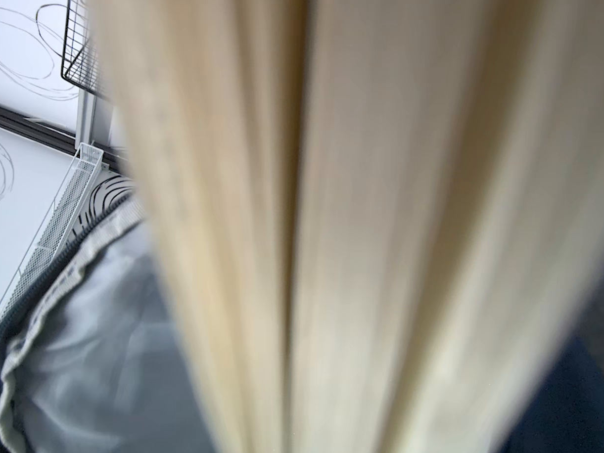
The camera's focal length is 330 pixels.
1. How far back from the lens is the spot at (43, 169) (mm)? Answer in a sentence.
The range from the camera to the spot at (43, 169) is 780 millimetres.
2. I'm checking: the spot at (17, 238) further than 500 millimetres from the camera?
Yep
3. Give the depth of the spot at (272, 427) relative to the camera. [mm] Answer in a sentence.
Measured from the camera, the spot at (272, 427) is 72 millimetres away.
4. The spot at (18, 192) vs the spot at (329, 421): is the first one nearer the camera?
Nope
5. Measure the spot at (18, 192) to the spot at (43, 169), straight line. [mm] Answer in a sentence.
The spot at (18, 192) and the spot at (43, 169) are 73 millimetres apart.
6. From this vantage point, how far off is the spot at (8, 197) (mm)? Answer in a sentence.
The camera sees the spot at (8, 197) at a depth of 726 millimetres.
